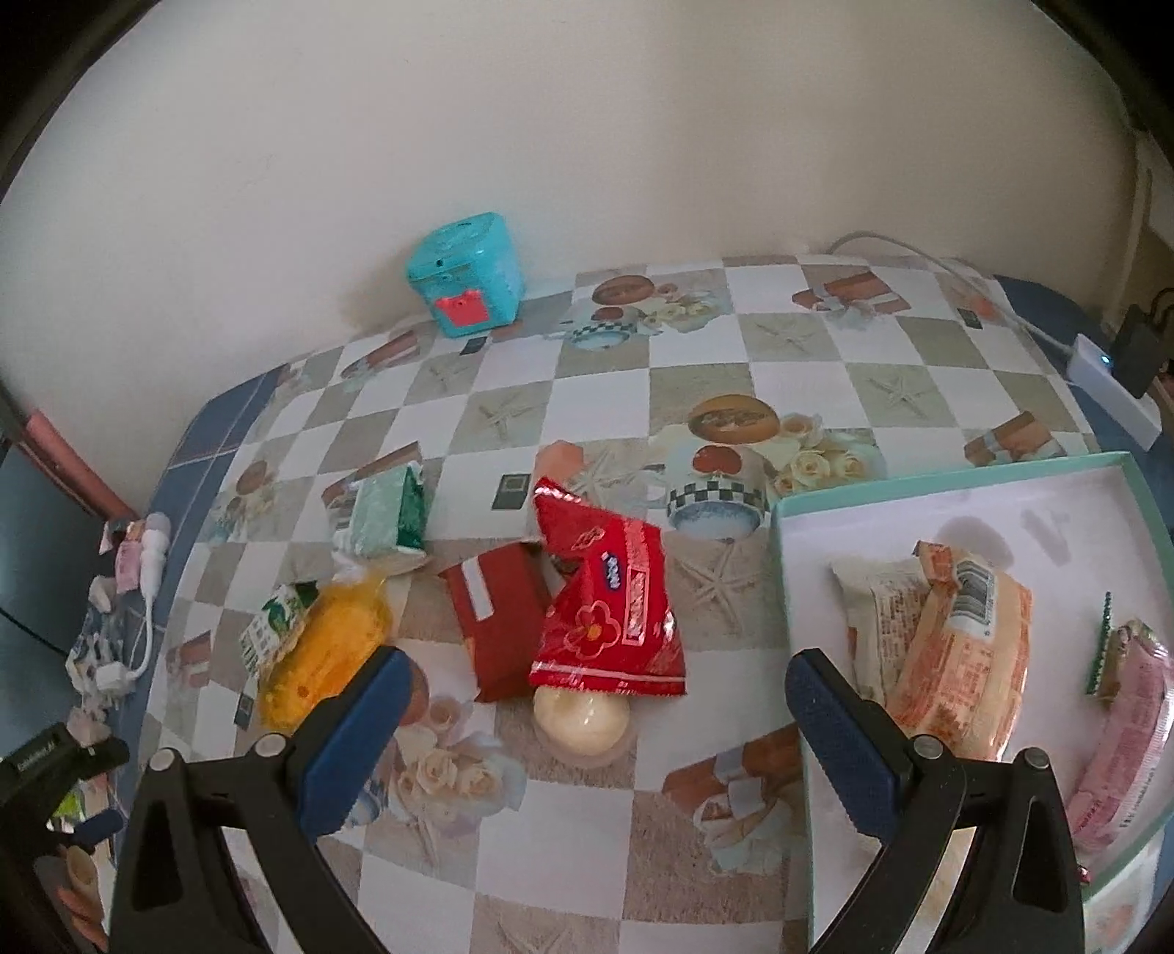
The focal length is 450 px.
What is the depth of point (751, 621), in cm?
19.0
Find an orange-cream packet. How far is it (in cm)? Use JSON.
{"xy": [947, 646], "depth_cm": 10.6}
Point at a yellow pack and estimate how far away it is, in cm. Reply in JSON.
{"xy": [331, 654], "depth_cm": 17.7}
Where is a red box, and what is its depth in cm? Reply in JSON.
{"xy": [500, 624], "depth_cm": 19.0}
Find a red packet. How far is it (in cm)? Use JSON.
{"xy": [613, 610], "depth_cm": 15.2}
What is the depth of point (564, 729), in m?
0.152
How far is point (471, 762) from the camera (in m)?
0.182
